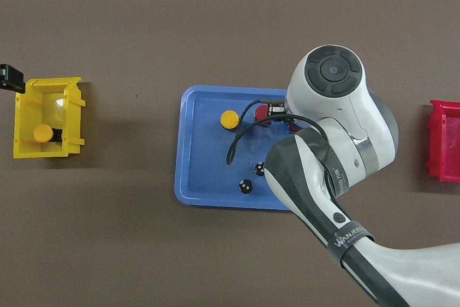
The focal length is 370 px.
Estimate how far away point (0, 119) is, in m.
0.853
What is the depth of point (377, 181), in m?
0.841
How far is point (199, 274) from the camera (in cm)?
81.9
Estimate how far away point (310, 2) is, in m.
0.888
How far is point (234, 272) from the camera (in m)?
0.817
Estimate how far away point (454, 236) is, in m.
0.828
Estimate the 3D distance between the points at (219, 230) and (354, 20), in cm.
57.8
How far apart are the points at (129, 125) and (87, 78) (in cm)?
14.8
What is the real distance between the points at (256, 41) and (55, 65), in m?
0.472
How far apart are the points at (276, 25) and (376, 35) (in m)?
0.236
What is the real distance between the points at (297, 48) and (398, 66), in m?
0.239
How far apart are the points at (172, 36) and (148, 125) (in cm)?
21.7
